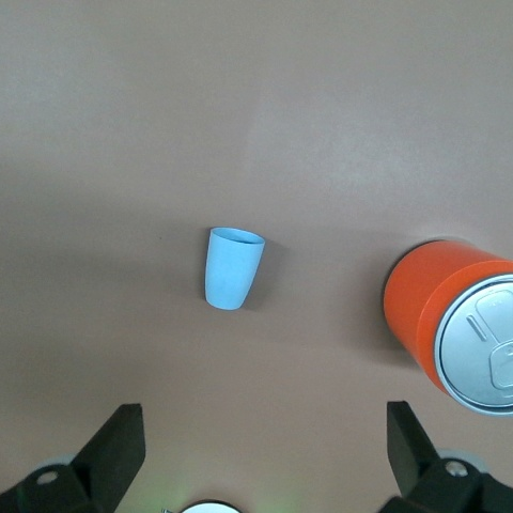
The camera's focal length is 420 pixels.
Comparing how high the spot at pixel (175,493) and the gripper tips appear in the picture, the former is lower.
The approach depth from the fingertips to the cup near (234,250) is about 41 cm.
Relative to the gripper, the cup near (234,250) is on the left.
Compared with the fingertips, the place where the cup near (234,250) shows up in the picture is higher.
